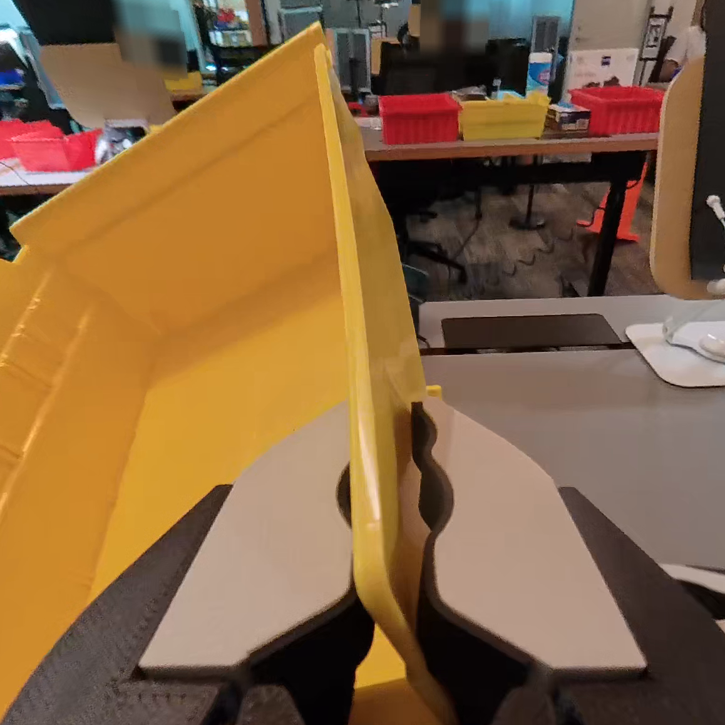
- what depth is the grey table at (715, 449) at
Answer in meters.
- Approx. 0.501 m
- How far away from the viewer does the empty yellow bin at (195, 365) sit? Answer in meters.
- Approx. 0.320 m
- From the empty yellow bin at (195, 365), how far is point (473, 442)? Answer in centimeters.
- Approx. 25.0 cm
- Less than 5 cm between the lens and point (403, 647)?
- No
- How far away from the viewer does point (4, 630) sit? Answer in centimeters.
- Approx. 20.6 cm
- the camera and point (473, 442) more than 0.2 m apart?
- No
